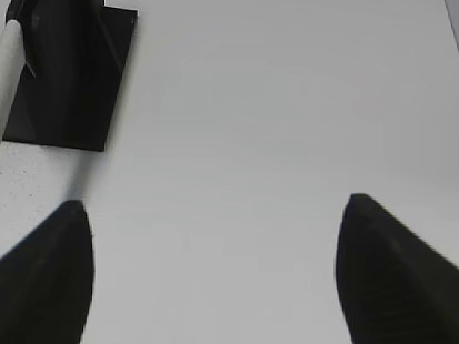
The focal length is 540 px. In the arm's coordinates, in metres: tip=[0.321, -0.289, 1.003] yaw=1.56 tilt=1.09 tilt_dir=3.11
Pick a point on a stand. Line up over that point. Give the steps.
Stand: at (72, 48)
Where the gripper would land: below the picture
Error right in the picture ≈ -0.097 m
Error up in the picture ≈ 0.239 m
Picture right, in the arm's axes = (cos(yaw), sin(yaw)) = (cos(1.56), sin(1.56)) = (0.011, 1.000)
Picture up, in the arm's axes = (-sin(yaw), cos(yaw)) = (-1.000, 0.011)
Move = error right · picture right + error up · picture up = -0.097 · (0.011, 1.000) + 0.239 · (-1.000, 0.011) = (-0.240, -0.094) m
New position = tip + move = (0.321, -0.289) + (-0.240, -0.094) = (0.081, -0.383) m
Length of the move = √((-0.240)² + (-0.094)²) = 0.258 m
Lined up before the move (within 0.02 m)? 0.258 ≥ 0.02, so no
